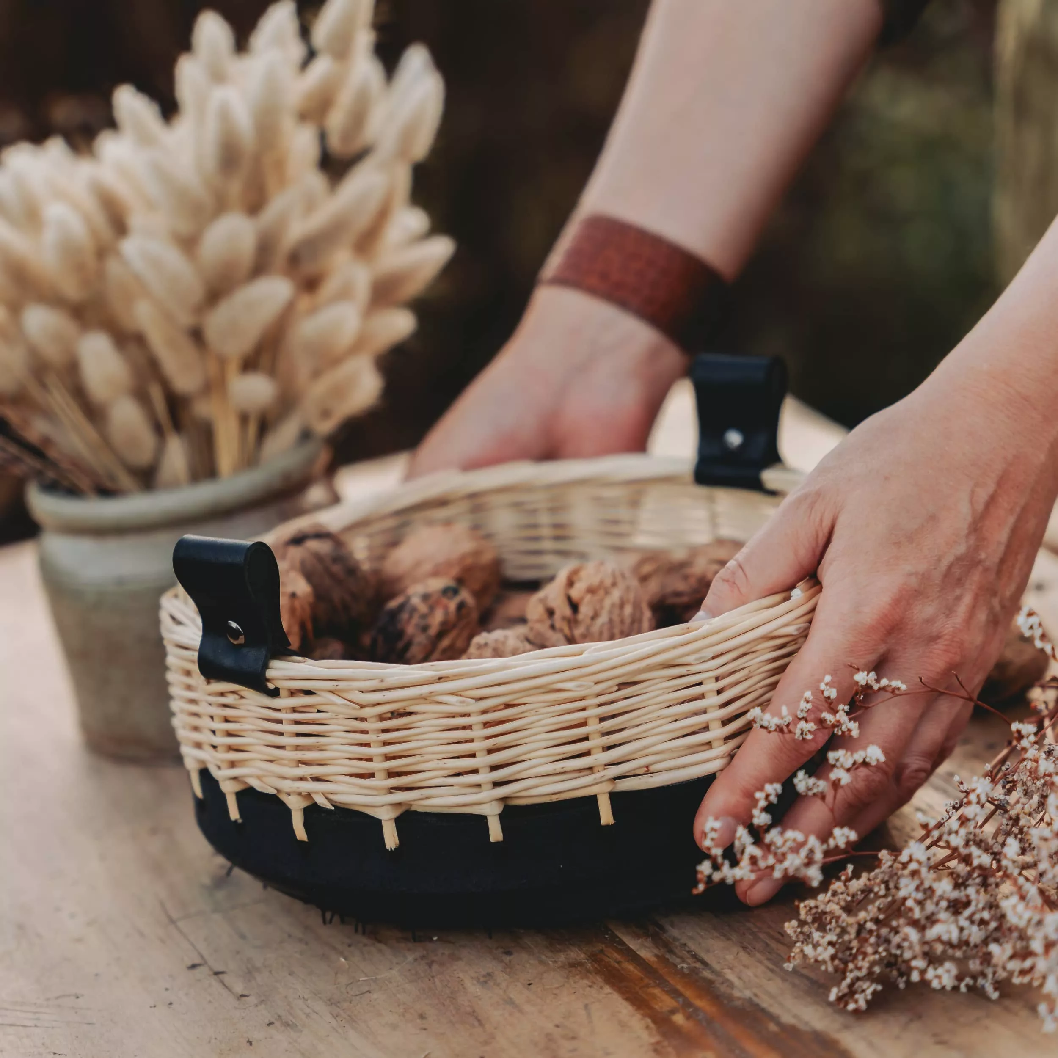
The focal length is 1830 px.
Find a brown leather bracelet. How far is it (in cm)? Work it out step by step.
Pixel: (643, 279)
Edges: (567, 241), (722, 318)
Apparent span = √((722 - 567)² + (318 - 241)²) = 173 px
Real span ≈ 7.1 cm
Distance = focal length × real span / apparent span = 1830 × 7.1 / 173 = 75.1 cm
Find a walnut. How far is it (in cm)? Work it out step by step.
Pixel: (587, 606)
Edges: (526, 616), (642, 597)
Apparent span = √((642 - 526)² + (616 - 597)²) = 118 px
Real span ≈ 3.9 cm
Distance = focal length × real span / apparent span = 1830 × 3.9 / 118 = 60.5 cm
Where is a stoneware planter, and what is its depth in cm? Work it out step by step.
Pixel: (134, 576)
Edges: (74, 690), (303, 442)
Apparent span = √((303 - 74)² + (690 - 442)²) = 338 px
Real span ≈ 12.5 cm
Distance = focal length × real span / apparent span = 1830 × 12.5 / 338 = 67.7 cm
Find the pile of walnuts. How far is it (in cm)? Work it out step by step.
Pixel: (475, 597)
Edges: (282, 600), (707, 590)
Apparent span = √((707 - 282)² + (600 - 590)²) = 425 px
Real span ≈ 14.4 cm
Distance = focal length × real span / apparent span = 1830 × 14.4 / 425 = 62.0 cm
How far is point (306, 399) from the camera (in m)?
0.69
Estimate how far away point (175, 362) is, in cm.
66.5
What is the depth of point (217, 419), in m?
0.69
